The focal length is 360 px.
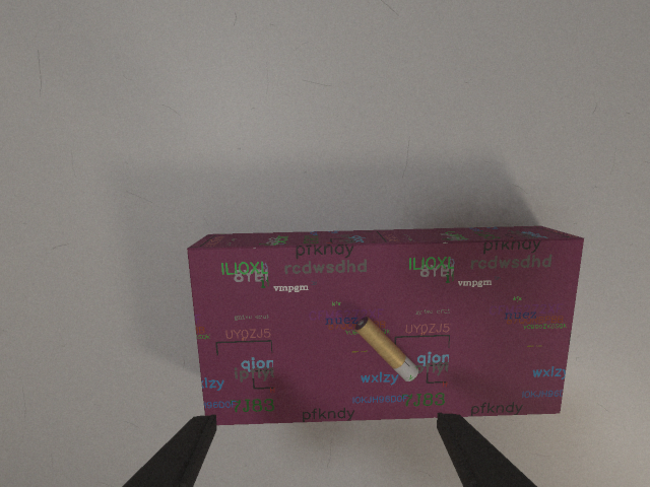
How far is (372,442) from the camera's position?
10.82 inches

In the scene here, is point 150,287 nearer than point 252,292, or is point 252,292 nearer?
point 252,292

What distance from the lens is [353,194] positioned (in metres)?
0.234

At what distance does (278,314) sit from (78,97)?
0.576 feet

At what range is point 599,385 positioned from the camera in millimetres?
269

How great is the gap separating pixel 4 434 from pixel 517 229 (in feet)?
1.269

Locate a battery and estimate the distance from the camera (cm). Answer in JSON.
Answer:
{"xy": [387, 349], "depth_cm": 20.1}

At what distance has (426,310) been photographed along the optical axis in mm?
208

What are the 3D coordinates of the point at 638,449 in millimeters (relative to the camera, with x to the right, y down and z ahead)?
(243, 160, 282)

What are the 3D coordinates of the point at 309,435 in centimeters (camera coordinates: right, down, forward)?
(-1.2, 14.4, 27.2)

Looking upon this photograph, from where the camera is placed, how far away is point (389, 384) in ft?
0.714

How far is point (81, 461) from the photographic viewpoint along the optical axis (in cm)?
27.2

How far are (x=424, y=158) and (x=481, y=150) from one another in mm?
37

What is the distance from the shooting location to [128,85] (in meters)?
0.216

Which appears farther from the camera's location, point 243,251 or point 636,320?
point 636,320

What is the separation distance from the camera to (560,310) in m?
0.210

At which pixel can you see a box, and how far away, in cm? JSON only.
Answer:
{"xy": [415, 290], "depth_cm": 20.5}

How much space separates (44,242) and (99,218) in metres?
0.040

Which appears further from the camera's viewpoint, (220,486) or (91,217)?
(220,486)
